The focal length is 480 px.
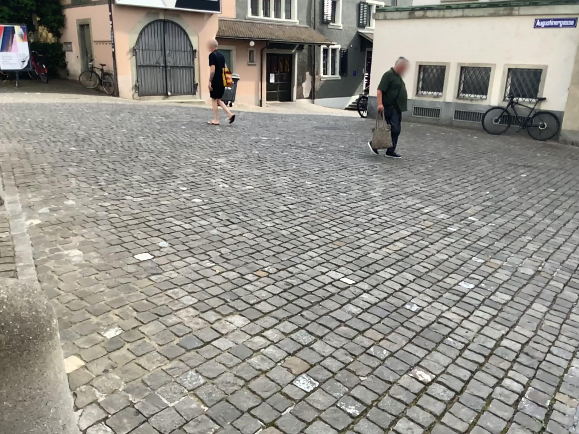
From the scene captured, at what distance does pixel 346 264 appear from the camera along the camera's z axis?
3.54 metres

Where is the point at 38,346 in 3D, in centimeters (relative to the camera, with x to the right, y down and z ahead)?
(-74, 39, 144)

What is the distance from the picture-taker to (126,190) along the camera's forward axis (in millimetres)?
4934

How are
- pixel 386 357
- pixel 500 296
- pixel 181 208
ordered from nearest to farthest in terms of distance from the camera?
pixel 386 357 → pixel 500 296 → pixel 181 208

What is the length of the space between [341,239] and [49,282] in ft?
7.29

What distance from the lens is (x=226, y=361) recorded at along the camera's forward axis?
2268 mm

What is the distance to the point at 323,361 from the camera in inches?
93.0

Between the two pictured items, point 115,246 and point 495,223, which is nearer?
point 115,246

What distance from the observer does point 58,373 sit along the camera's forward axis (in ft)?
5.02

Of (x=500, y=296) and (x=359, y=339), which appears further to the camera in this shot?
(x=500, y=296)

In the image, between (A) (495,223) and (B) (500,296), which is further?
(A) (495,223)

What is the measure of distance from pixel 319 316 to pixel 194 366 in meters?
0.84

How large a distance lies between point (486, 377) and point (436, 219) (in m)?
2.68

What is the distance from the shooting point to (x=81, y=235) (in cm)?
365

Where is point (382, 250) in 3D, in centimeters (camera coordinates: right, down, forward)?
(79, 27, 388)

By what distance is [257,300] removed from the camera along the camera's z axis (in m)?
2.87

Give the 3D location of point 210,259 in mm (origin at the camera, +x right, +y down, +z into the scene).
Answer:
(-525, 302, 3389)

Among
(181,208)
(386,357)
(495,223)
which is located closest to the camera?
(386,357)

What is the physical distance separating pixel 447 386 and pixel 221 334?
1.14 meters

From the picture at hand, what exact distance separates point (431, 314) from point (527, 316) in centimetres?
63

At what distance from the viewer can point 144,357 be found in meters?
2.24

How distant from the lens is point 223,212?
176 inches

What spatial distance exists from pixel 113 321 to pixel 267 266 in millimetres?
1164
